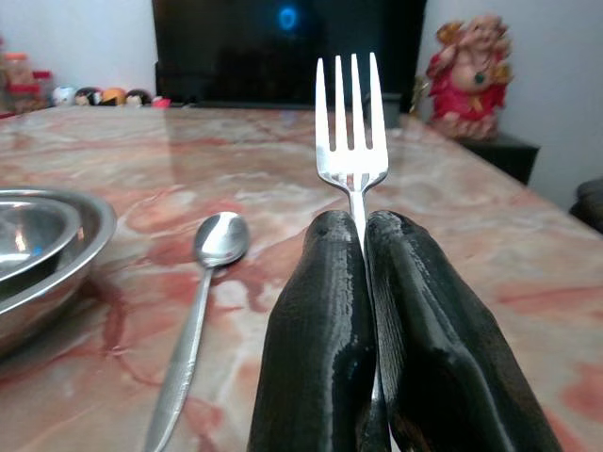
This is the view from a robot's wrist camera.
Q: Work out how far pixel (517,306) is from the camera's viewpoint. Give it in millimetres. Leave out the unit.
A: 244
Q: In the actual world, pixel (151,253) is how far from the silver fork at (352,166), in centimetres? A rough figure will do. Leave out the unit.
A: 21
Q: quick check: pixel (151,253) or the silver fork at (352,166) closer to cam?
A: silver fork at (352,166)
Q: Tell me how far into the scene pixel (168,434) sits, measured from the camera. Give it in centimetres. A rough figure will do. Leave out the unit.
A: 15
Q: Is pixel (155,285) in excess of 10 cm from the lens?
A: yes
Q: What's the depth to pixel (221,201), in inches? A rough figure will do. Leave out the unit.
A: 15
